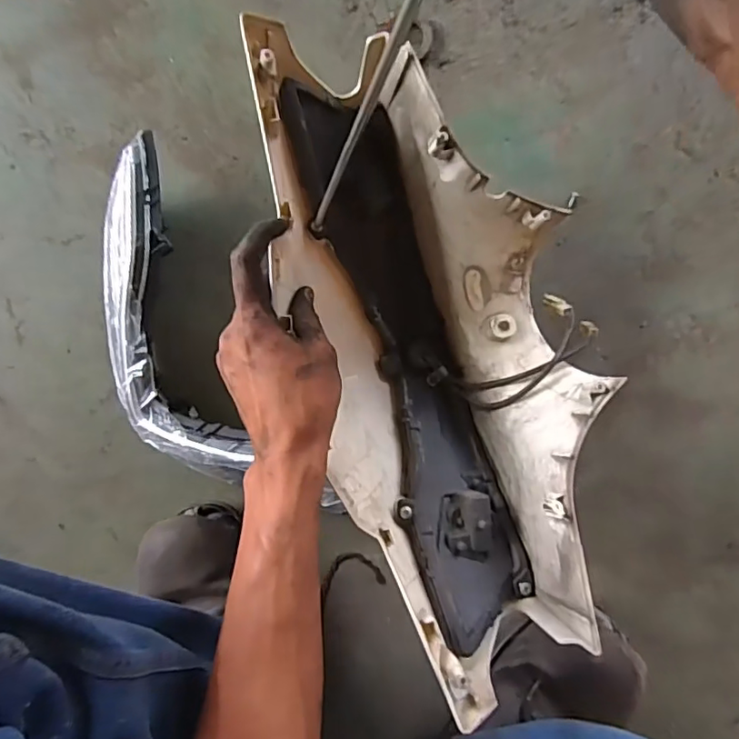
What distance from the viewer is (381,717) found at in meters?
0.546

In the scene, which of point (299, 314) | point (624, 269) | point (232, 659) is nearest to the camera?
point (232, 659)

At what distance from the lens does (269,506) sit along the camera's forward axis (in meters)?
0.349

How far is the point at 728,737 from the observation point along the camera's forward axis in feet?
1.764

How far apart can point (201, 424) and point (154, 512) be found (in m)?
0.129

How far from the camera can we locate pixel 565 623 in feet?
1.230

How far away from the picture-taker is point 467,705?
331mm

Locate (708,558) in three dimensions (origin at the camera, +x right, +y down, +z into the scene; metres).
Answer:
(0.328, 0.183, 0.543)

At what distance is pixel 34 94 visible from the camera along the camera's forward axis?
56.8 cm

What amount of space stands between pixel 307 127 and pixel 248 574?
11.86 inches

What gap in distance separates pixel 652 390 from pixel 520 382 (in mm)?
187

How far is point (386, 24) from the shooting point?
55.4 cm

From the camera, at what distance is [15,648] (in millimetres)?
226

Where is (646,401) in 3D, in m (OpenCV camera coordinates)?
(0.272, 0.031, 0.550)

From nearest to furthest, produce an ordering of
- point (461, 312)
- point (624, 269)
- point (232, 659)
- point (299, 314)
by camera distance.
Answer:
point (232, 659) < point (299, 314) < point (461, 312) < point (624, 269)

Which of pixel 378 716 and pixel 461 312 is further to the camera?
pixel 378 716

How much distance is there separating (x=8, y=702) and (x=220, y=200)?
45.6cm

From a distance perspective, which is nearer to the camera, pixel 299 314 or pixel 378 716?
pixel 299 314

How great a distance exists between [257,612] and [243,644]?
19mm

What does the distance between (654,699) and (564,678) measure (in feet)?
0.430

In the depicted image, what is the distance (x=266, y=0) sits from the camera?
55.9 cm

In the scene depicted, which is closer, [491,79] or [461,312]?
[461,312]

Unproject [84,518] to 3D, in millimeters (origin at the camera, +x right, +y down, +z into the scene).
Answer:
(-291, 152, 567)
